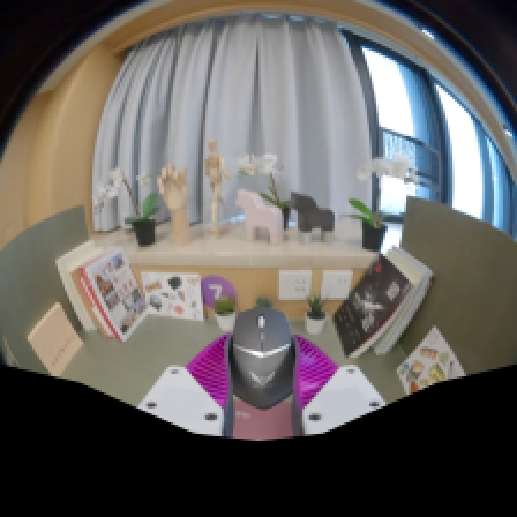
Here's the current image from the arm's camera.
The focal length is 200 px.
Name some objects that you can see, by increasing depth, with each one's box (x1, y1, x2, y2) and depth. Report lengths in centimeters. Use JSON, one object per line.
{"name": "white potted orchid", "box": [349, 155, 418, 252], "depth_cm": 36.1}
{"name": "black book", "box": [335, 254, 411, 358], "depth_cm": 44.5}
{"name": "white red book", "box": [81, 247, 148, 342], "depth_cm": 46.0}
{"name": "wooden mannequin figure", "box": [157, 166, 192, 245], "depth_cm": 53.0}
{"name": "small potted succulent", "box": [254, 295, 272, 307], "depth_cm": 53.0}
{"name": "small potted succulent", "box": [215, 295, 235, 332], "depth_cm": 53.9}
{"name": "small potted succulent", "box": [305, 295, 325, 335], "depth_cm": 54.0}
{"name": "black horse figurine", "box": [291, 192, 335, 242], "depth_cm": 56.3}
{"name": "purple round card", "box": [201, 275, 235, 307], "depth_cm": 57.2}
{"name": "pink horse figurine", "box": [235, 189, 284, 245], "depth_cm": 57.2}
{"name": "white potted orchid", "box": [92, 168, 159, 247], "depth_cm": 57.6}
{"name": "sticker sheet", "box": [141, 272, 205, 321], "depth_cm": 58.0}
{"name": "white potted orchid", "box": [238, 152, 291, 228], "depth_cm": 58.0}
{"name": "wooden mannequin figure", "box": [205, 138, 231, 235], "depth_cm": 60.9}

